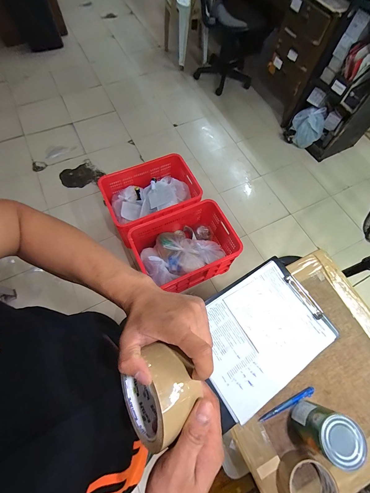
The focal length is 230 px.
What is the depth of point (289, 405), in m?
0.462
